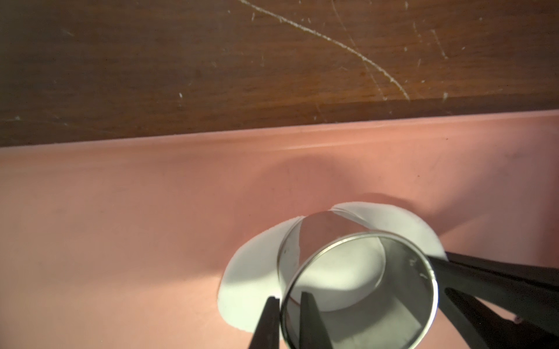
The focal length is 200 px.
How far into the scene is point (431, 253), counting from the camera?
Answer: 11.7 centimeters
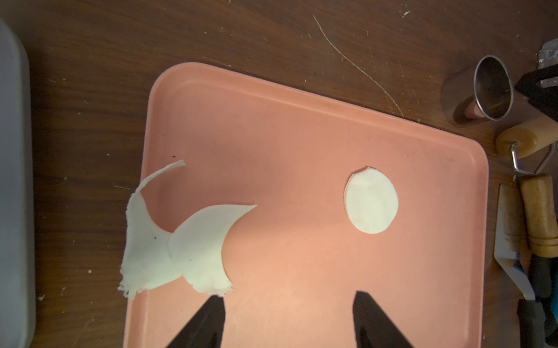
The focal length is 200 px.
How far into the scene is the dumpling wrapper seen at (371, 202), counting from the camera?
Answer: 21.2 centimeters
